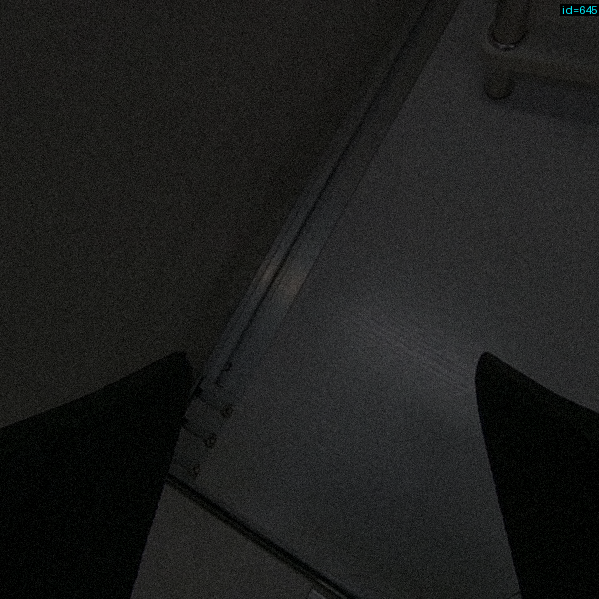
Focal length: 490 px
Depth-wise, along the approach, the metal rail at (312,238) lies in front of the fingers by 25 cm.
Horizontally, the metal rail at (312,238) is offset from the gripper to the left.
